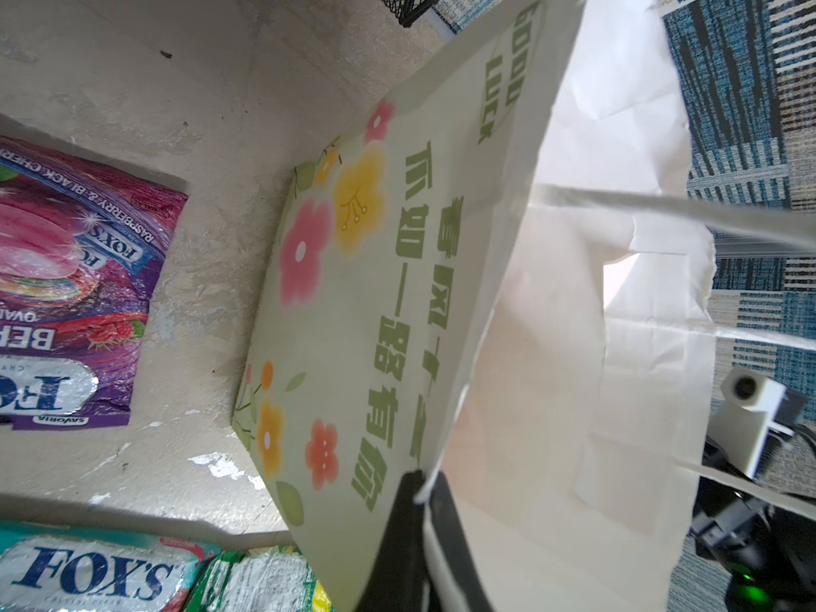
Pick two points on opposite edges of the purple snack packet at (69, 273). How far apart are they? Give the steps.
Physical size ≈ 15.1 cm
Endpoints: (69, 156), (69, 428)
Size in pixels = 428 - 156 = 272 px
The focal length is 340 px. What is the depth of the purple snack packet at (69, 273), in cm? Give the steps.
Distance from the camera = focal length · physical size / size in pixels = 340 · 15.1 / 272 = 18.9 cm
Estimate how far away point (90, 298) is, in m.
0.201
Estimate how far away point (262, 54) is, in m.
0.275
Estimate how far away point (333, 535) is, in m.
0.116
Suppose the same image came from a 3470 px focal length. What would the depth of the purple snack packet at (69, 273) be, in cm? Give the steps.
Distance from the camera = focal length · physical size / size in pixels = 3470 · 15.1 / 272 = 192.6 cm
